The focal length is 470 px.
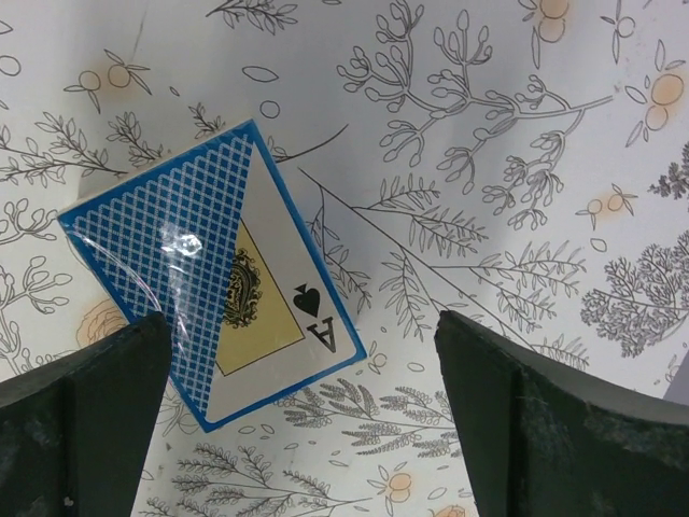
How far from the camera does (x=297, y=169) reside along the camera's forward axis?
0.160 m

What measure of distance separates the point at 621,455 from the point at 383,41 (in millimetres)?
134

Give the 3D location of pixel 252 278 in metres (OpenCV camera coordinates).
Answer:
(-0.030, 0.006, 0.146)

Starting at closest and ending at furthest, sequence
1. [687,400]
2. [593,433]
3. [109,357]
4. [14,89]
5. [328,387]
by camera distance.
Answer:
[593,433] → [109,357] → [14,89] → [328,387] → [687,400]

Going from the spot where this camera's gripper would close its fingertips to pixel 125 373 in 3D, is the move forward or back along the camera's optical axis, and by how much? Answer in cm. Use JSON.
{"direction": "back", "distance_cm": 4.1}

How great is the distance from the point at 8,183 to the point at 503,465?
0.162m

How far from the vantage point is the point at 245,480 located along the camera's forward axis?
19.8cm

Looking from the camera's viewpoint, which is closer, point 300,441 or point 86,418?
point 86,418

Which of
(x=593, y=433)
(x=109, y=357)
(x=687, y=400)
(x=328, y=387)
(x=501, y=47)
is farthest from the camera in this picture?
(x=687, y=400)

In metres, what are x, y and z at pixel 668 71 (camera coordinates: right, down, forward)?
(0.118, -0.068, 0.180)

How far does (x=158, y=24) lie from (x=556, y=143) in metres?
0.144

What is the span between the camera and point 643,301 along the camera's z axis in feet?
0.699

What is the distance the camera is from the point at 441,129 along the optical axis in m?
0.168

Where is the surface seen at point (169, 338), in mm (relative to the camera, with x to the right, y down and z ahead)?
(-55, 25, 141)

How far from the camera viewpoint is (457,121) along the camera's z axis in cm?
16.8

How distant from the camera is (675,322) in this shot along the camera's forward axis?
0.726ft

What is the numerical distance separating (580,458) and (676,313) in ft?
0.605

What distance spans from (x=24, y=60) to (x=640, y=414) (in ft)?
0.562

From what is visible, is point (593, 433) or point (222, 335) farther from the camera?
point (222, 335)

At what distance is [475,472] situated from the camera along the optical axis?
0.390 ft

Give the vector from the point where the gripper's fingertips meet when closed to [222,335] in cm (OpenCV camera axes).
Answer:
(-2.7, 0.5, 0.1)

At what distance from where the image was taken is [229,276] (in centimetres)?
14.4

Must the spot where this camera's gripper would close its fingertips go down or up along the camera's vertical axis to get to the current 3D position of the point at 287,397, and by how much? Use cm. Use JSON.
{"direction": "down", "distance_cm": 3.7}

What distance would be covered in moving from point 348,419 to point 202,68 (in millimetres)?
147

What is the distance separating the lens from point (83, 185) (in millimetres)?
146

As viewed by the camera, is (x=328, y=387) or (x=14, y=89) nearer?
(x=14, y=89)

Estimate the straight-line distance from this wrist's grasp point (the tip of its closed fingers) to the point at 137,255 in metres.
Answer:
0.054
